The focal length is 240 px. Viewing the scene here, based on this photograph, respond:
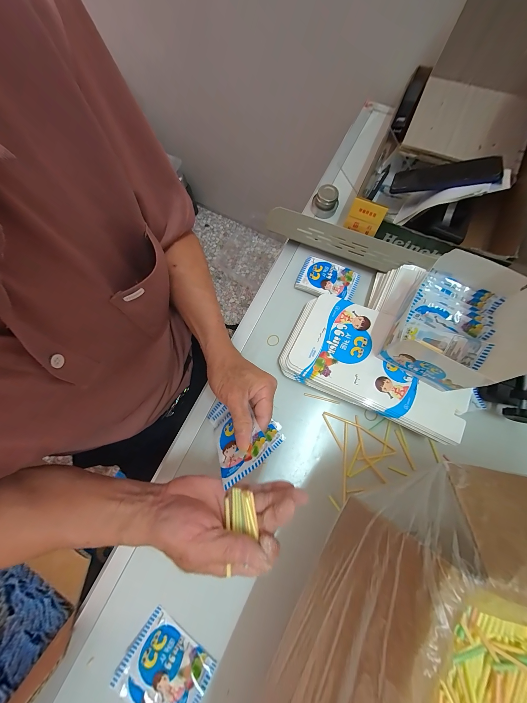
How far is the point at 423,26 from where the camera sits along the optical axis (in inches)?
13.60

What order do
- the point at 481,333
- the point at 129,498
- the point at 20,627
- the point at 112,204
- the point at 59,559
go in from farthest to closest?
the point at 20,627
the point at 59,559
the point at 481,333
the point at 129,498
the point at 112,204

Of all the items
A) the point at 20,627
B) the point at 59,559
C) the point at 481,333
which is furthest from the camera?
the point at 20,627

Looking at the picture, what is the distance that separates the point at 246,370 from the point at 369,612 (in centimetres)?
22.9

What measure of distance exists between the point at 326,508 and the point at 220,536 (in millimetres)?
203

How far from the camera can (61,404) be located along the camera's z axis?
0.671 feet

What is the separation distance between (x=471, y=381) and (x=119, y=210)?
1.315 ft

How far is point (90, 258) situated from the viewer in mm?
186

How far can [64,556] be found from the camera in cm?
35.6

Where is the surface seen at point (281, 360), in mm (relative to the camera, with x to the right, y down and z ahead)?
(30, 15, 383)

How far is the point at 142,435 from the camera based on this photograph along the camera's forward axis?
0.445m

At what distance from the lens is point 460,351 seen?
29.5 centimetres

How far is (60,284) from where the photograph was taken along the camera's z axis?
16.9 centimetres

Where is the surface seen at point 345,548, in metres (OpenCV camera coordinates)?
(0.079, 0.189, 0.227)

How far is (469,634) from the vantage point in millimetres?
210

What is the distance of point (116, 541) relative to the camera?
231 mm

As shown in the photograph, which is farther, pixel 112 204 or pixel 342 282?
pixel 342 282

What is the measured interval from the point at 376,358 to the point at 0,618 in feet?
2.525

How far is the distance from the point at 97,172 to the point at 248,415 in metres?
0.258

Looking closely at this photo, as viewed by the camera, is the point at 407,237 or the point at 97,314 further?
the point at 407,237

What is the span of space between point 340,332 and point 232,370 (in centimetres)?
19.0

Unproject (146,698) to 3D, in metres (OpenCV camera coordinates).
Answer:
(-0.145, 0.433, 0.294)

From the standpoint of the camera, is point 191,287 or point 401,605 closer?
point 401,605
